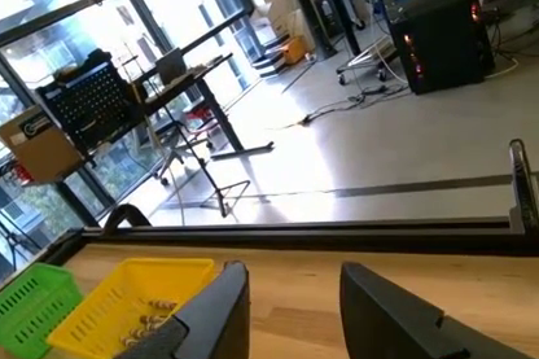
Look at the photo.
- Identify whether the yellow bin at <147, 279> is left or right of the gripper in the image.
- Left
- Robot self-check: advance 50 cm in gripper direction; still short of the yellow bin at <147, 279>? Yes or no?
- No
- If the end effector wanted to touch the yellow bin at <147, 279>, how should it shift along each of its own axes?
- Left 13.4 cm; down 17.4 cm; forward 29.8 cm
